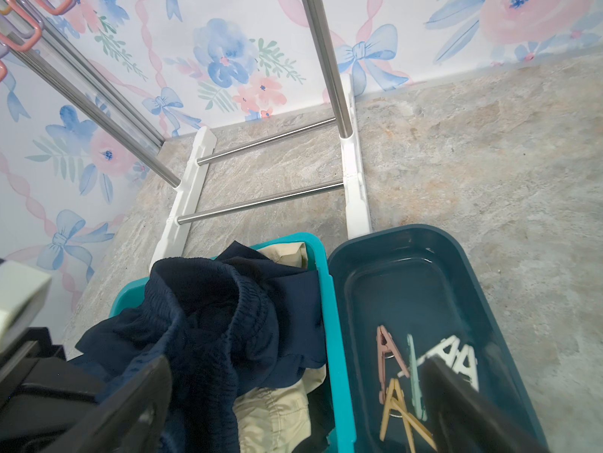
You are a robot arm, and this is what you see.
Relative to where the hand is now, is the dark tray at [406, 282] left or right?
right
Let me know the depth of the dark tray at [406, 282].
about 35.2 cm
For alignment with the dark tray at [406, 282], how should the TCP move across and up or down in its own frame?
14.3 cm to the right; 13.4 cm down
